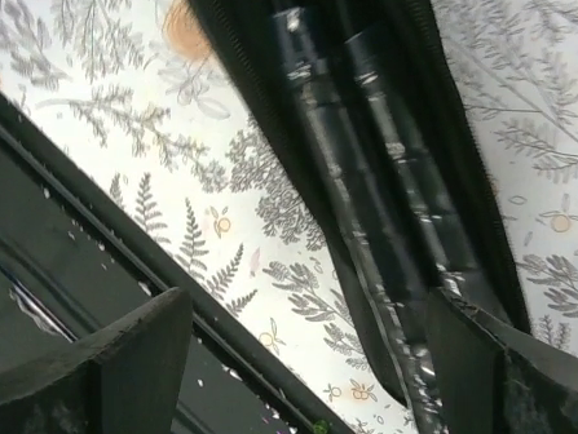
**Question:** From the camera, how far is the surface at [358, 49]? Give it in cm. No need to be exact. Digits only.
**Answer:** 17

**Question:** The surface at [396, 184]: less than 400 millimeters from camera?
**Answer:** Yes

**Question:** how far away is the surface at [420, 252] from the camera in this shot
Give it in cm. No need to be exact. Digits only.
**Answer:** 17

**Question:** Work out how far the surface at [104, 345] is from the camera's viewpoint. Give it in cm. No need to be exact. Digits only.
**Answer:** 10

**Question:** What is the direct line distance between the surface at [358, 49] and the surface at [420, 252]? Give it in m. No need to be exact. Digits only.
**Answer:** 0.07

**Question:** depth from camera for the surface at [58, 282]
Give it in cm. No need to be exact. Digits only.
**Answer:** 33

